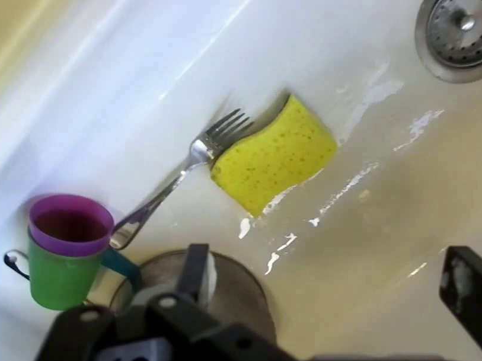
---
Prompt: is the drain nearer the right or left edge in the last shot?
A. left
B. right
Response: B

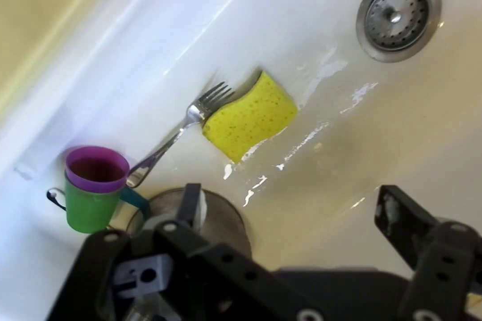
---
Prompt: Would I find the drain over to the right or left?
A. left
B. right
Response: B

